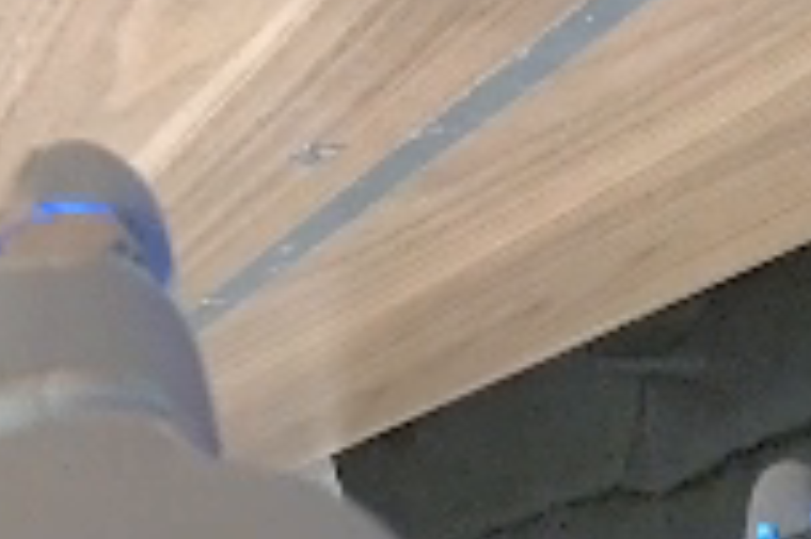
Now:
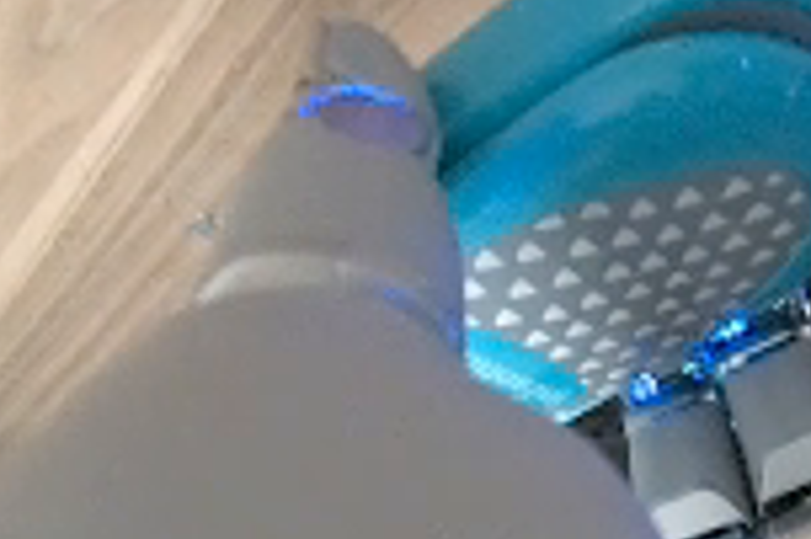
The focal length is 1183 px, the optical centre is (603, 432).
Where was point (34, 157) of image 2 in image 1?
[165, 90]
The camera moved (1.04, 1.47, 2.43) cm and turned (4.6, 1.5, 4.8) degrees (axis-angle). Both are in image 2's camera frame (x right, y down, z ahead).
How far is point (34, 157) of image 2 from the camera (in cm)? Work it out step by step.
Match in image 1: (165, 90)
Lens distortion: small, but non-square pixels can throw off triangulation
Estimated depth: about 29.4 cm
